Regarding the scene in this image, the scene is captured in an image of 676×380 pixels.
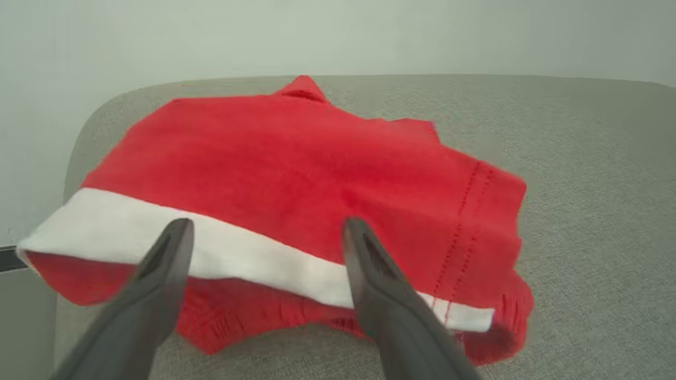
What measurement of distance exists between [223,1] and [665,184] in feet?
1.431

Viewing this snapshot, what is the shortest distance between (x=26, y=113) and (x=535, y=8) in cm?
66.9

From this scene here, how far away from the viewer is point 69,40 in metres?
0.372

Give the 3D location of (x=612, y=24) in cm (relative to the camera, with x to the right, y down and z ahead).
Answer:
(42.0, -25.5, 65.1)

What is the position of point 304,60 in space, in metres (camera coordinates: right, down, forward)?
(-0.045, -0.166, 0.493)

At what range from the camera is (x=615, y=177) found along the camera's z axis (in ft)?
1.025

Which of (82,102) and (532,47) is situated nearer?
(82,102)

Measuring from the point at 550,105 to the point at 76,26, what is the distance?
19.12 inches

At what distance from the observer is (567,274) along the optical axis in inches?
8.52

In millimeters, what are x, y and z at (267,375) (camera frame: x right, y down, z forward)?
(-29, 76, 147)

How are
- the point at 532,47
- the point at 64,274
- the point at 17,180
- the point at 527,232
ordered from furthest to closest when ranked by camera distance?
the point at 532,47 → the point at 17,180 → the point at 527,232 → the point at 64,274

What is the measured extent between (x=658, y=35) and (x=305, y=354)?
0.833 meters

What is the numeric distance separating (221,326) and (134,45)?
1.251 feet

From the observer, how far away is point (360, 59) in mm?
521

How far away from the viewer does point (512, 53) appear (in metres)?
0.608

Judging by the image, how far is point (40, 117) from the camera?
0.405 meters

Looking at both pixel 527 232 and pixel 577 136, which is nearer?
pixel 527 232

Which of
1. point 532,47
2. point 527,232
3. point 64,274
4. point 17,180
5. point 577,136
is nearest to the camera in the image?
point 64,274

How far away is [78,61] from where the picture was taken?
15.29 inches

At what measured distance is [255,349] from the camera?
6.06 inches

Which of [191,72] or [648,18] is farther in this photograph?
[648,18]

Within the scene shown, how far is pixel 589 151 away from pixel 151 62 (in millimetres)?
443

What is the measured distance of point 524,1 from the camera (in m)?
0.555
